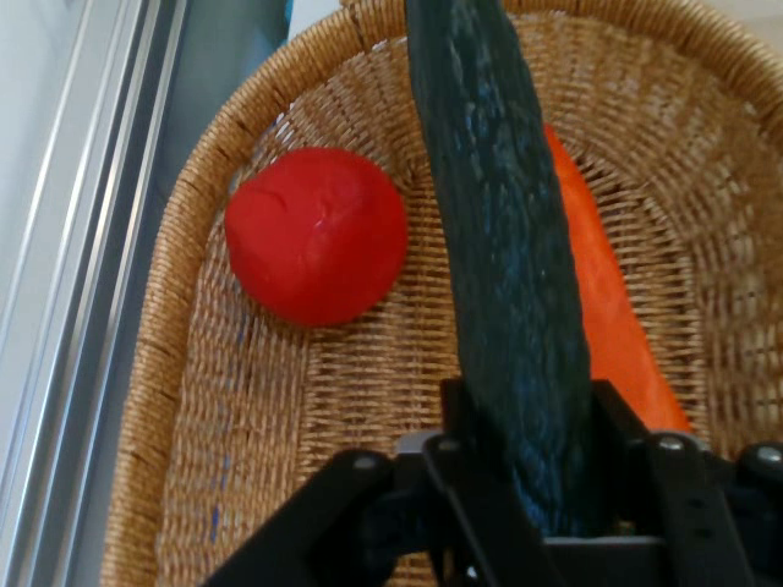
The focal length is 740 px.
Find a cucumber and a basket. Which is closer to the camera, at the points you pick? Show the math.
Cucumber: at (503, 270), depth ≈ 14.9 cm
Basket: at (219, 404), depth ≈ 32.8 cm
Comparison: 14.9 < 32.8
Answer: cucumber
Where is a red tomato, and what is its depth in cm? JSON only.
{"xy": [317, 235], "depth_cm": 29.8}
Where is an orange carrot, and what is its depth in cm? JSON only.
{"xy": [604, 317], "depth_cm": 28.1}
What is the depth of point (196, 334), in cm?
32.6
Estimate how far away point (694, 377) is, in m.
0.297
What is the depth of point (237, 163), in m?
0.340
